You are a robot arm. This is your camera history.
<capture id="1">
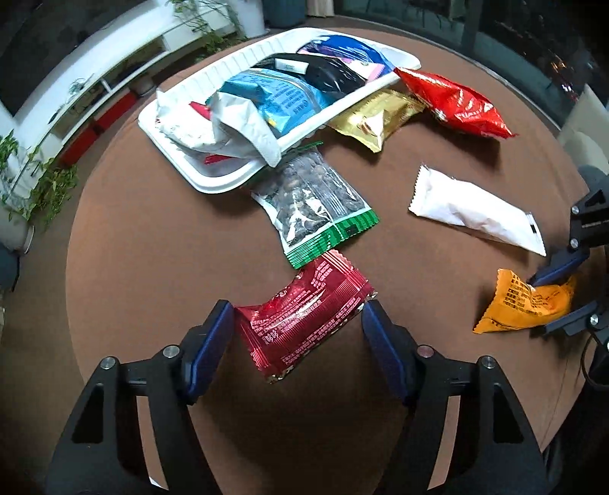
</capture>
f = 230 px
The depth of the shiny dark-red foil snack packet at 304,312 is 4.1 inches.
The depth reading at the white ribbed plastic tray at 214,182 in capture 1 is 4.6 inches.
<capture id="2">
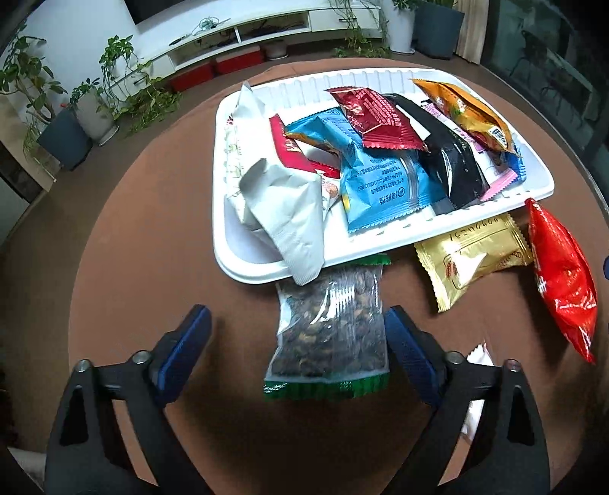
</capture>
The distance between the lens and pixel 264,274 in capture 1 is 4.7 inches.
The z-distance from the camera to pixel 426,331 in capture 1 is 3.8 inches.
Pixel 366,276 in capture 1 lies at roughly 4.4 inches from the camera.
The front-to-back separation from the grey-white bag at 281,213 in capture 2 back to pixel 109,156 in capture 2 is 40.6 inches.
